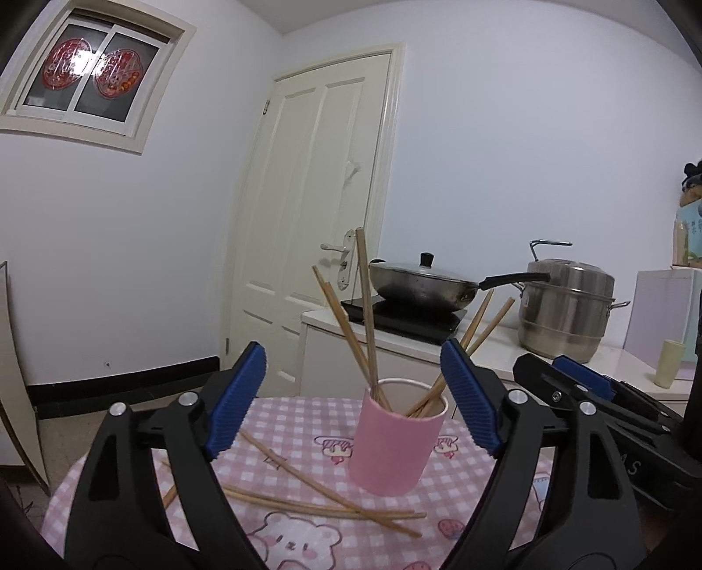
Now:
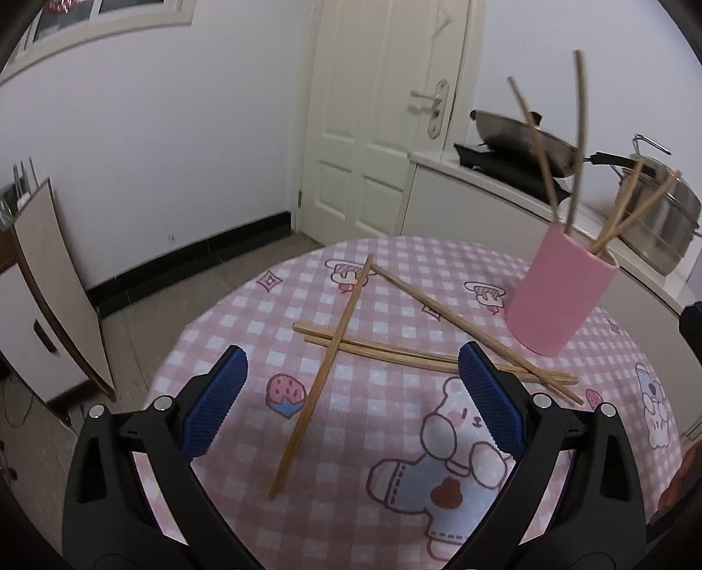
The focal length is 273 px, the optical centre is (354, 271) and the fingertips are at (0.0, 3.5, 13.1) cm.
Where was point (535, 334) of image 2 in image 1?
[378, 478]
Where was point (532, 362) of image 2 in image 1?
[365, 503]
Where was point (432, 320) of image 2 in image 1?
[271, 469]
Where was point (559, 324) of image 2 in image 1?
[399, 469]
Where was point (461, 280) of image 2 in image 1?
[312, 436]
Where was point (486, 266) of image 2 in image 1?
[345, 421]
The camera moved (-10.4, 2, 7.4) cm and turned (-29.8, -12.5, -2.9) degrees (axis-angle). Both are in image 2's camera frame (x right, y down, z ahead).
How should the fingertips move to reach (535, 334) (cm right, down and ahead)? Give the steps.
In image 1: (378, 478)
Lens distortion: too large to triangulate
Estimated depth ≈ 20.2 cm
Right of the camera ≈ 16.4 cm
Down from the camera ≈ 5.7 cm
Offset = (right, down, depth) − fingertips = (16.4, 5.7, 20.2) − (0.0, 3.5, 13.1) = (16.4, 2.2, 7.1) cm
Between the fingers? no
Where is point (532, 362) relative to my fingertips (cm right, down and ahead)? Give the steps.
In image 1: (365, 503)
Lens distortion: too large to triangulate
Estimated depth ≈ 19.7 cm
Right of the camera ≈ 16.0 cm
Down from the camera ≈ 8.2 cm
Offset = (right, down, depth) − fingertips = (16.0, 8.2, 19.7) − (0.0, 3.5, 13.1) = (16.0, 4.7, 6.6) cm
Between the fingers? no
